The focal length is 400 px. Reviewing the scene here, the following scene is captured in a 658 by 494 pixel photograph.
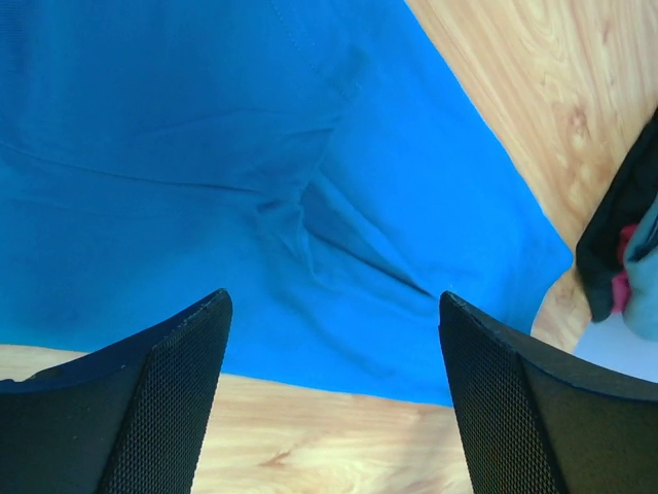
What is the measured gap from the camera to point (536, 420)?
3.08 inches

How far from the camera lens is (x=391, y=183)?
0.771 feet

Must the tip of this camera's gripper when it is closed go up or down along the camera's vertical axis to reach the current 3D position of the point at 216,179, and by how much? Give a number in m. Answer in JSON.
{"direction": "up", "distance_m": 0.050}

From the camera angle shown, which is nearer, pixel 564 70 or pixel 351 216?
pixel 351 216

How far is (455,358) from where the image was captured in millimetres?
129

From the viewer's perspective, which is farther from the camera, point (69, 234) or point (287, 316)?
point (287, 316)

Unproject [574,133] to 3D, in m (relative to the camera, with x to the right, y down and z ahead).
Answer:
(0.218, -0.106, 0.363)

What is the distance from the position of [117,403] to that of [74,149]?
9.8cm

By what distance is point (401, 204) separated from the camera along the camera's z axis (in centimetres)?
24.7

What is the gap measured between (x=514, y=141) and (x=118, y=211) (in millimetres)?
279

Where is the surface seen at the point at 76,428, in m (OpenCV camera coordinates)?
(-0.041, 0.028, 0.063)

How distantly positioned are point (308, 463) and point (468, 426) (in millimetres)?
208

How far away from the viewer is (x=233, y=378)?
0.715 ft

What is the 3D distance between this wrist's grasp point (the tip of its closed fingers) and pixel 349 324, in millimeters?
110

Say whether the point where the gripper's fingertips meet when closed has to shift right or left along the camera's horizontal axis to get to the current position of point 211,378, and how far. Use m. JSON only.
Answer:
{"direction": "left", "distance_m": 0.039}

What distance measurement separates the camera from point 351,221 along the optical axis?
0.224m

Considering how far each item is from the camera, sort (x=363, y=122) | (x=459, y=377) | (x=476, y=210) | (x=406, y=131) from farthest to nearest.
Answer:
(x=476, y=210)
(x=406, y=131)
(x=363, y=122)
(x=459, y=377)

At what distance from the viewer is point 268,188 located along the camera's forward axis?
0.185 metres

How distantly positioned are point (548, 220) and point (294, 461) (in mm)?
307

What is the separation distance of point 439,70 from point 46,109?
0.620 feet

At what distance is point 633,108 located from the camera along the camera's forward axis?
427 millimetres

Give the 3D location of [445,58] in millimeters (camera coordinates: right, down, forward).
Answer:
(64, -112, 232)

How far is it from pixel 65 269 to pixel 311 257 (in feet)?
0.366

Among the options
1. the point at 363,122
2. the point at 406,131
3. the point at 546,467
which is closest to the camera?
the point at 546,467

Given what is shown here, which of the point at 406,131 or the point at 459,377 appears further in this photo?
the point at 406,131

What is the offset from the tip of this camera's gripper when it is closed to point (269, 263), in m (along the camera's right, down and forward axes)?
(-0.032, -0.013, 0.052)

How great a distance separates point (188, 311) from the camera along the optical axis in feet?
0.403
